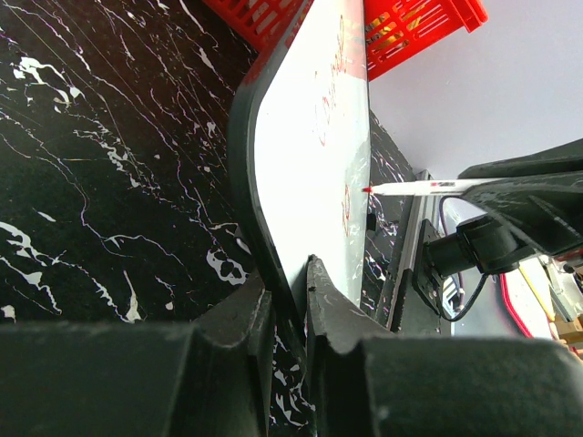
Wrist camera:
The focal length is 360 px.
* **pixel of the marker:** (419, 187)
